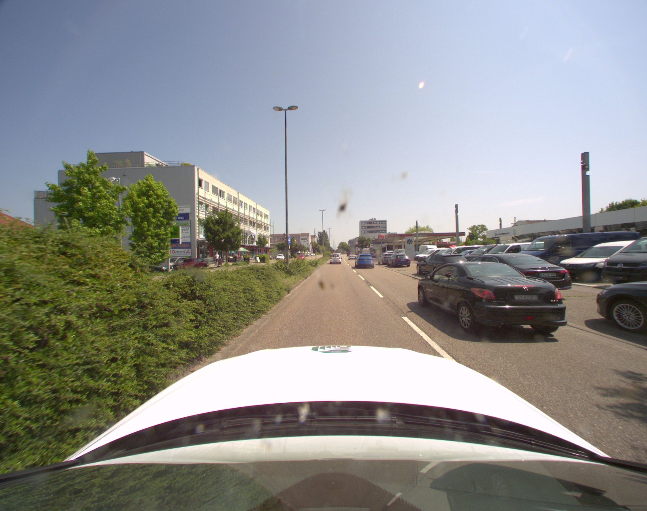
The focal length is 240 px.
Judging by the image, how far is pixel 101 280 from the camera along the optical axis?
2229 millimetres

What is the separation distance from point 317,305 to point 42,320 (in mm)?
6026

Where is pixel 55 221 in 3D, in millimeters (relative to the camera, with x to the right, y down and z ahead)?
(-2516, -300, 2235)

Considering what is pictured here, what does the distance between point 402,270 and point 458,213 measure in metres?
16.2

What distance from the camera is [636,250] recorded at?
9.17 m

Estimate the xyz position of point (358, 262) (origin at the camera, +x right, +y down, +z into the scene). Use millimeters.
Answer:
(3158, 899, 24986)

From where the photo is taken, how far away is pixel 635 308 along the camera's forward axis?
455 cm

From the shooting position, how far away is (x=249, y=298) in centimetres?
528

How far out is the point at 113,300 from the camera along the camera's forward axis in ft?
7.15

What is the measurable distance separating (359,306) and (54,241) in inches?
245

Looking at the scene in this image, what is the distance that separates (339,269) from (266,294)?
18.6 m

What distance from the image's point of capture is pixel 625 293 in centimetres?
470

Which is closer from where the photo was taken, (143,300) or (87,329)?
(87,329)

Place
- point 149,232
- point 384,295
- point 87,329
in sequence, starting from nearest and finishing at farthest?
point 87,329 → point 384,295 → point 149,232

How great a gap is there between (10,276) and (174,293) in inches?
64.4

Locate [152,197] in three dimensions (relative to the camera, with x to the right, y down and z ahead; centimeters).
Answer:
(-1303, -411, 1792)

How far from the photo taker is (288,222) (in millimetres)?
14477

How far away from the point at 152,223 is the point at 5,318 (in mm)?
20327

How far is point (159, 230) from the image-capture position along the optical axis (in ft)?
60.9

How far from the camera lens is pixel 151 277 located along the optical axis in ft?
9.35

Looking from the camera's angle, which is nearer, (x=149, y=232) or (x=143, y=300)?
(x=143, y=300)

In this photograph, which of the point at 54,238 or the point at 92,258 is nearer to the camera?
the point at 54,238

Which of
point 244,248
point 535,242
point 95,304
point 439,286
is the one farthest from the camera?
point 244,248
